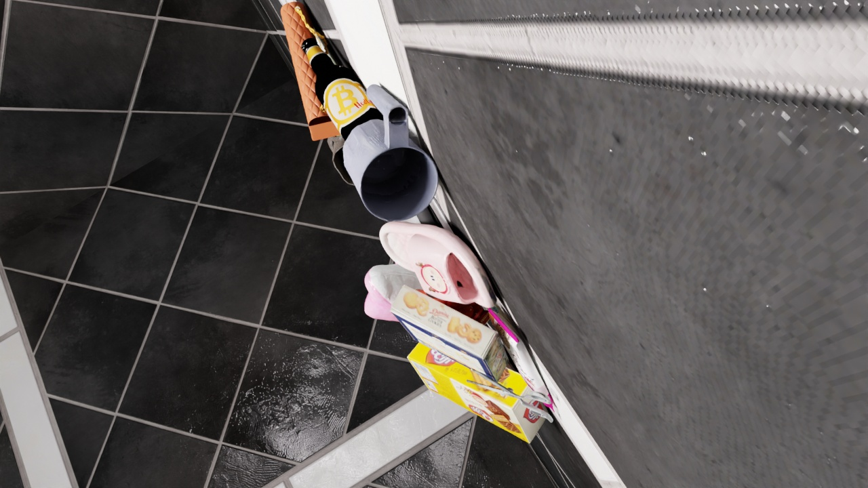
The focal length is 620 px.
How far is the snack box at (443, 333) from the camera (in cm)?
84.8
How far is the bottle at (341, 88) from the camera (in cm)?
83.1
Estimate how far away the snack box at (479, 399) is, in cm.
104.2
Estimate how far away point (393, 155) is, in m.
0.627
